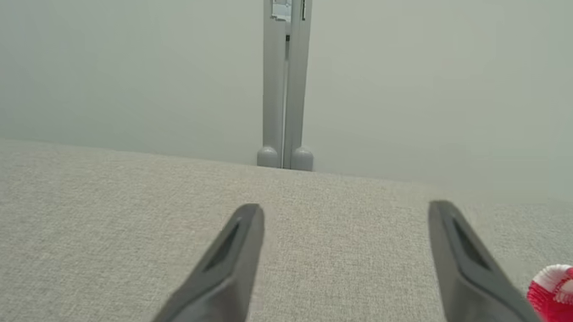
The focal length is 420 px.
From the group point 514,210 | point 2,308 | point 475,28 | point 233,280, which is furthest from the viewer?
point 475,28

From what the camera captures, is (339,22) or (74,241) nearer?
(74,241)

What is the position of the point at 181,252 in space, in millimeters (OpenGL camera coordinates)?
(-70, -64, -291)

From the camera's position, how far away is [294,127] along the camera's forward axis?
2.316 ft

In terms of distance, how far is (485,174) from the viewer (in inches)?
28.28

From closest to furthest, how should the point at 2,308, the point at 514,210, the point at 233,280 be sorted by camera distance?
1. the point at 233,280
2. the point at 2,308
3. the point at 514,210

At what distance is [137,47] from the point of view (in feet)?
2.219

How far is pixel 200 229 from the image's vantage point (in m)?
0.317

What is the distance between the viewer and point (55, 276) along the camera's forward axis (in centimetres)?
27.1

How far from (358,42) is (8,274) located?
524mm

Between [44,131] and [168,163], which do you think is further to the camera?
[44,131]

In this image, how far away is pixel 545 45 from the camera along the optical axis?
2.002 feet

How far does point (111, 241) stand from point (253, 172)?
151mm

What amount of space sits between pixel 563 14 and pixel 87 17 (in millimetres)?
711

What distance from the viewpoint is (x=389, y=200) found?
0.375 metres

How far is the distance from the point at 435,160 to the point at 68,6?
24.74 inches

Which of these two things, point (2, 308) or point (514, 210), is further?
point (514, 210)

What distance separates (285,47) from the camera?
65.1 centimetres

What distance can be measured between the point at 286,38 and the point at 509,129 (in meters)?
0.401

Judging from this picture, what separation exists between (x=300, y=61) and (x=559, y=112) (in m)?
0.440

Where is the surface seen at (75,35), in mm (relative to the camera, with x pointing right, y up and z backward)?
(-319, 190, -676)

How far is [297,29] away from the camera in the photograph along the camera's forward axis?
634 millimetres

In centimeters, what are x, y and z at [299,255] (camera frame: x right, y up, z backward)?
(1.0, -6.8, -29.1)
